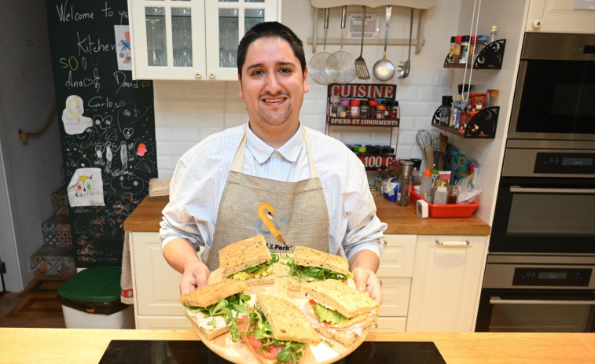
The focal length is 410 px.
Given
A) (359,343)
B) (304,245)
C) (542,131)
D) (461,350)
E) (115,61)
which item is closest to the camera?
(359,343)

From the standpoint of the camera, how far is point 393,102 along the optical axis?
2889 mm

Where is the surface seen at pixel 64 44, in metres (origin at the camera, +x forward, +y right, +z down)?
(2.83, -1.61, -0.95)

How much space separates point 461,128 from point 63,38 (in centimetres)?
271

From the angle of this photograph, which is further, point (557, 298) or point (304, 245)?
point (557, 298)

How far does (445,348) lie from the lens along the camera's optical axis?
1311 mm

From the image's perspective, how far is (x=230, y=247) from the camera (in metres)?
1.46

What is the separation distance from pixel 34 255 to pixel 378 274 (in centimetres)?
302

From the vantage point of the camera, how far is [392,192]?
9.30ft

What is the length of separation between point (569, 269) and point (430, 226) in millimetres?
958

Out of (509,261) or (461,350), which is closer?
(461,350)

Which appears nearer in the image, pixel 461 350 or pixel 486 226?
pixel 461 350

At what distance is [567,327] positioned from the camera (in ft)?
8.89

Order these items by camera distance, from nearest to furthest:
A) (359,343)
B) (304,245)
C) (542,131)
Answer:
(359,343) < (304,245) < (542,131)

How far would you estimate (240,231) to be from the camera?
163 centimetres

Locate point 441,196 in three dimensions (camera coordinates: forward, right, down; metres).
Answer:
(2.57, 0.90, 0.09)

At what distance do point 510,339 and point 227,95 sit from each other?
2.30 m

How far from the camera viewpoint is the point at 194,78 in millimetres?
2490

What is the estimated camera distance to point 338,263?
1.38 metres

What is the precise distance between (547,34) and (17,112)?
390 centimetres

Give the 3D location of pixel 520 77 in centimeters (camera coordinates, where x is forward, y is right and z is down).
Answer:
(227, 123, -58)

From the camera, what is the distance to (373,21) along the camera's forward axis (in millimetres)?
2832

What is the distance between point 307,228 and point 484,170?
1.48 m
